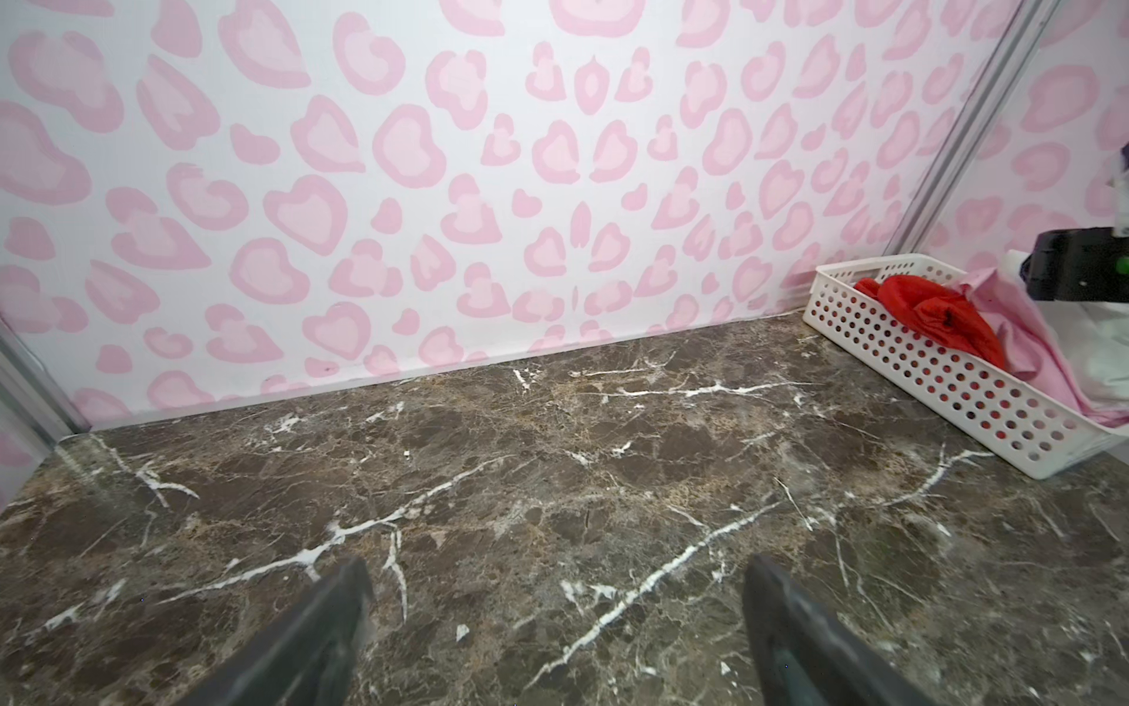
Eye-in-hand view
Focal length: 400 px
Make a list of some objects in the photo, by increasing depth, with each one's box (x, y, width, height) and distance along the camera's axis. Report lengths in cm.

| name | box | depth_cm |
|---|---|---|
| white plastic basket | [803, 254, 326, 225] | 44.1 |
| red cloth | [855, 275, 152, 95] | 46.2 |

